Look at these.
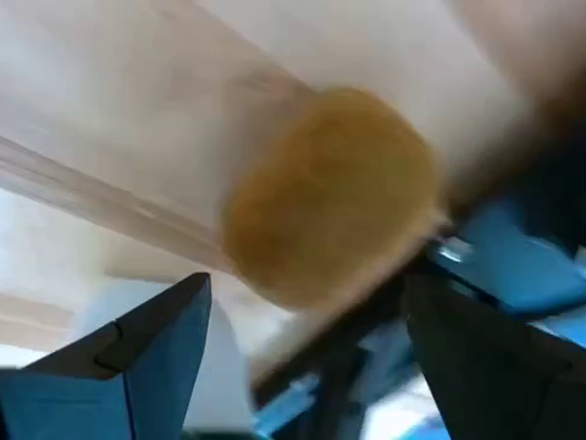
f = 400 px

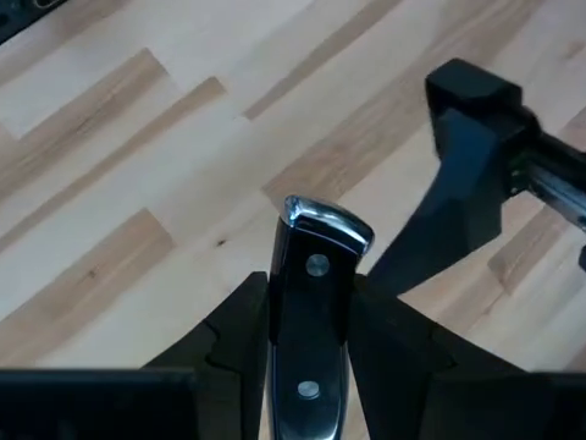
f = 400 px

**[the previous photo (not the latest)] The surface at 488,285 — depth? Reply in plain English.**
Depth: 0.178 m.

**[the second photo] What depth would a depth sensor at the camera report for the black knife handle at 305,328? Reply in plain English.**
Somewhere near 0.098 m.

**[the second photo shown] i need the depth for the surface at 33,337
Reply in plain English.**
Roughly 0.258 m from the viewpoint.

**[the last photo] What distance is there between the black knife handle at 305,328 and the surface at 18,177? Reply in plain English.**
roughly 0.249 m

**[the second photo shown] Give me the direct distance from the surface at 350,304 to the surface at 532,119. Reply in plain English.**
About 0.109 m apart.

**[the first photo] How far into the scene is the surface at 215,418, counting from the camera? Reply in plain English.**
It's about 0.124 m away.

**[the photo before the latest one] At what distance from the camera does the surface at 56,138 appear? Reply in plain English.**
The surface at 56,138 sits about 0.122 m away.

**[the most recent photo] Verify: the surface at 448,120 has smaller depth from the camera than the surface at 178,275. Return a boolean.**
true

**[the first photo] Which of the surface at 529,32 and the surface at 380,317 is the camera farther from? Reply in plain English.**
The surface at 380,317, it's more distant.

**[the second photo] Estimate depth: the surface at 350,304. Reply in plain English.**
Looks like 0.095 m.

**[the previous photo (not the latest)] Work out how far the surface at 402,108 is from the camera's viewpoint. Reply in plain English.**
It's roughly 0.142 m from the lens.

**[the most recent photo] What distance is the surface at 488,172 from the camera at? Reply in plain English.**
Approximately 0.146 m.

